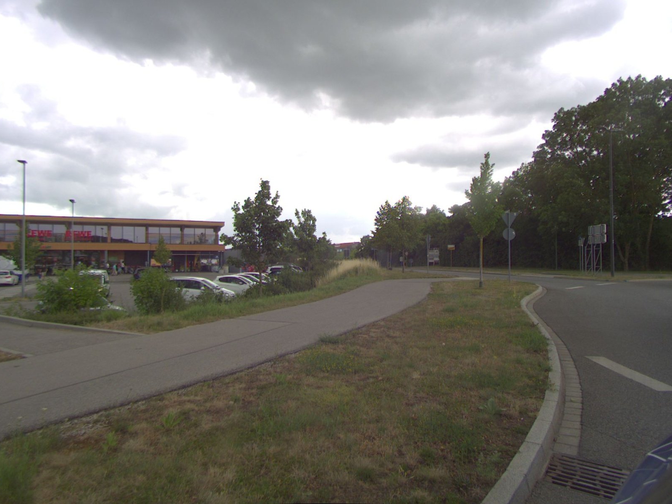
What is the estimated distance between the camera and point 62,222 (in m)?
61.5

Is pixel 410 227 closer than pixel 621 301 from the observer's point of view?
No

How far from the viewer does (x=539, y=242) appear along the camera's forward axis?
47209mm

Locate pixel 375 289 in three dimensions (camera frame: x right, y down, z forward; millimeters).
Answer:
(1538, 1401, 16287)

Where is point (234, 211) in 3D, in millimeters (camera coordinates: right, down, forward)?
(-5050, -1917, 20609)

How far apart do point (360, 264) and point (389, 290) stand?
41.6 feet

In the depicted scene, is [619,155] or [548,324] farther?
[619,155]

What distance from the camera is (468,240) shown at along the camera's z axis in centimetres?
6045

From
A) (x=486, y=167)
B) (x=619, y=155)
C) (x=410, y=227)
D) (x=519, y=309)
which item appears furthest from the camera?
(x=619, y=155)

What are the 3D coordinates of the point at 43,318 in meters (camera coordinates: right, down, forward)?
(-6.84, 1.48, 9.59)

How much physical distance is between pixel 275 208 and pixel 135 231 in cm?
6613

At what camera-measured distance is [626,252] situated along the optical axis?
121 ft

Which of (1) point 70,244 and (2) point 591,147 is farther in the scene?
(1) point 70,244

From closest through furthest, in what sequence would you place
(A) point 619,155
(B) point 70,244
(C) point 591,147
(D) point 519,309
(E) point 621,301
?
(D) point 519,309 → (E) point 621,301 → (A) point 619,155 → (C) point 591,147 → (B) point 70,244

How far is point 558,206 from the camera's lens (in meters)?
37.0

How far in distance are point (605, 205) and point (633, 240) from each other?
6.20 meters

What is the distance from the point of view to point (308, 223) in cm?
3505

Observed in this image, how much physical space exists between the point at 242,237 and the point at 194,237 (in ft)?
173

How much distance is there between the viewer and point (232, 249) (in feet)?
64.7

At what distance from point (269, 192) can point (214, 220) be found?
51629 mm

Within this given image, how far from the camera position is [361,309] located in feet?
33.6

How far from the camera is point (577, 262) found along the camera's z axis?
42.2 m

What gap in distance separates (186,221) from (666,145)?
6027cm
